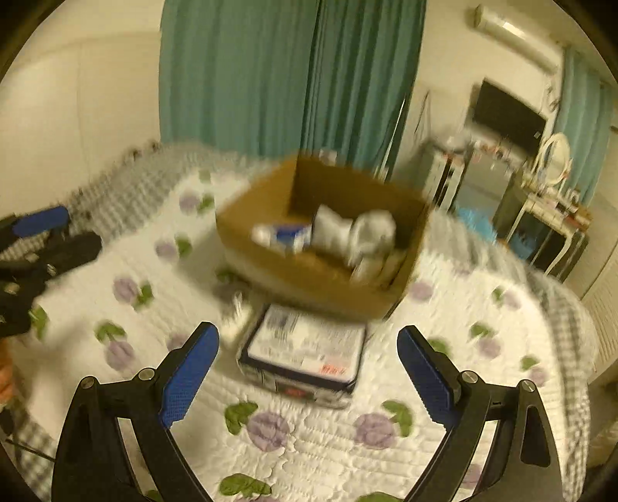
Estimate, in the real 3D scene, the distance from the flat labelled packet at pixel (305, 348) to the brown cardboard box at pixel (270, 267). Roughly 9.1 cm
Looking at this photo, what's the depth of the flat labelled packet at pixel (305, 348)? Roughly 21.4 cm
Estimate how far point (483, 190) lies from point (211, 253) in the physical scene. Roughly 188.3 cm
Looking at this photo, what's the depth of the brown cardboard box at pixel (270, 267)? Roughly 24.8 cm
